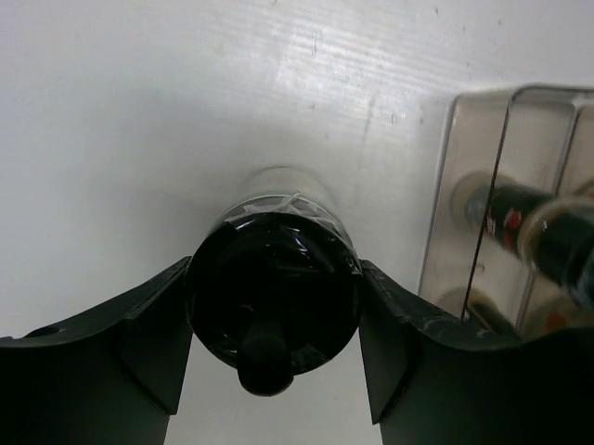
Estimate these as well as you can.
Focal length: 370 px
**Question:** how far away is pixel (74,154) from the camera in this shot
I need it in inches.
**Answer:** 8.9 in.

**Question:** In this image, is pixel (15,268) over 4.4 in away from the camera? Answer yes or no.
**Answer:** Yes.

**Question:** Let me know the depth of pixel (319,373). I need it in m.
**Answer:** 0.275 m.

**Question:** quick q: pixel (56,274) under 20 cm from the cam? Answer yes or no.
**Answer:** No.

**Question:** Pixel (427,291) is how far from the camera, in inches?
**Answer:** 10.0 in.

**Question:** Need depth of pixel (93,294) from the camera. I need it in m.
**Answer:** 0.255 m.

